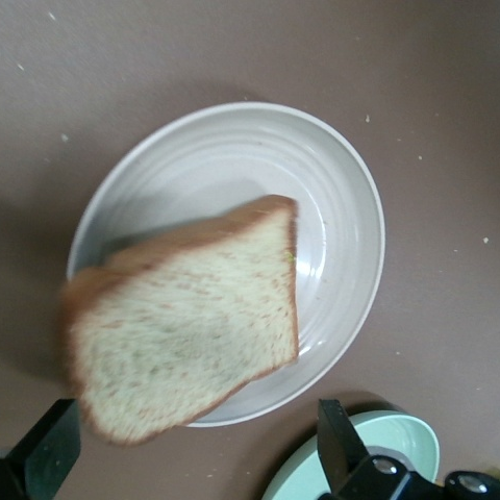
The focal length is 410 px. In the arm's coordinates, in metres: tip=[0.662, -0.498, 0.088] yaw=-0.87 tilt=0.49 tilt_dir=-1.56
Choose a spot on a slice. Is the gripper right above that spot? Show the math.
Slice: pixel (185, 317)
Going straight down, the gripper lands at: (169, 347)
Error right in the image ≈ 0.010 m
Error up in the image ≈ 0.013 m
Image right, in the arm's axes = (cos(yaw), sin(yaw)) = (cos(-0.87), sin(-0.87)) = (0.645, -0.764)
Image up, in the arm's axes = (-sin(yaw), cos(yaw)) = (0.764, 0.645)
Move = error right × image right + error up × image up = 0.010 × (0.645, -0.764) + 0.013 × (0.764, 0.645) = (0.016, 0.001) m
Target = tip + move = (0.662, -0.498) + (0.016, 0.001) = (0.678, -0.497) m
Length of the move = √(0.016² + 0.001²) = 0.016 m
Lined up (within 0.02 m)? 0.016 < 0.02, so yes
